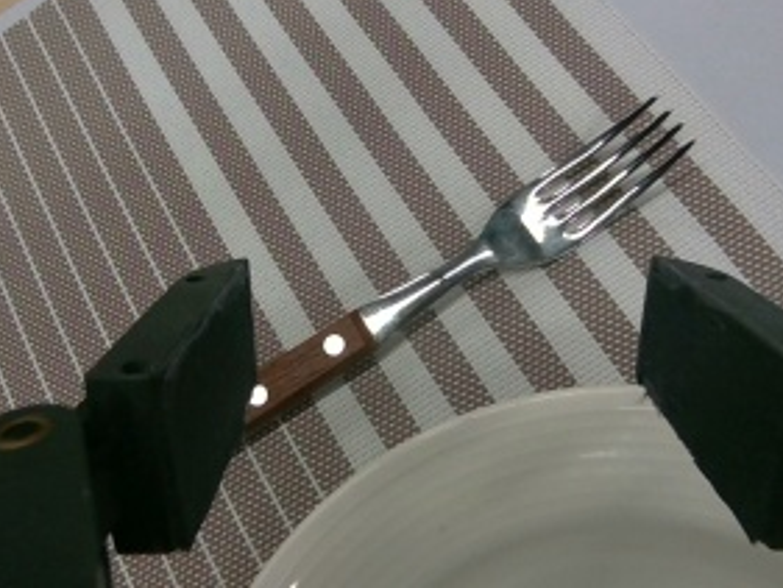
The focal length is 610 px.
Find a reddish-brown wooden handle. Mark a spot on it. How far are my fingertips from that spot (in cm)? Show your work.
Where the fingertips would meet: at (452, 294), depth ≈ 11.4 cm
Reddish-brown wooden handle: at (296, 372), depth ≈ 18.1 cm
Ahead = object depth − fingertip depth = 18.1 − 11.4 = 6.7 cm
Right of the fingertips ≈ -4.1 cm
Down from the fingertips ≈ 2.8 cm
Straight-line distance = √(ahead² + right² + down²) = √(6.7² + (-4.1)² + 2.8²) = 8.3 cm
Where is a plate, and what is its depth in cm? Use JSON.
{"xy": [550, 491], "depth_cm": 14.4}
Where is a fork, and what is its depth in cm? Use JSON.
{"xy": [575, 199], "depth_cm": 19.1}
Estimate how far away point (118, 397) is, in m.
0.065
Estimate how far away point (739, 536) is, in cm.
13.9
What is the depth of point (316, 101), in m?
0.216
